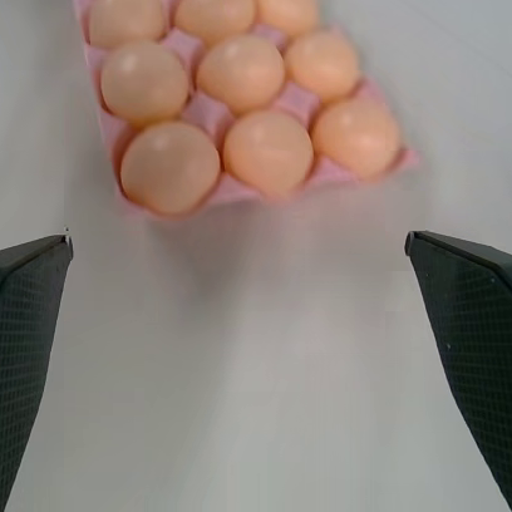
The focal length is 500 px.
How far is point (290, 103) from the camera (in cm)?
22.2
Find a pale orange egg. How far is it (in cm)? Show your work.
Pixel: (240, 73)
Edge pixels: (212, 49), (277, 94)
Size in pixels = sqrt((277 - 212)^2 + (94 - 49)^2) = 79 px
True size: about 3.5 cm
Depth = focal length * true size / size in pixels = 500 * 3.5 / 79 = 22.2 cm
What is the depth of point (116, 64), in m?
0.212
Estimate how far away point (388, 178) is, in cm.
24.5
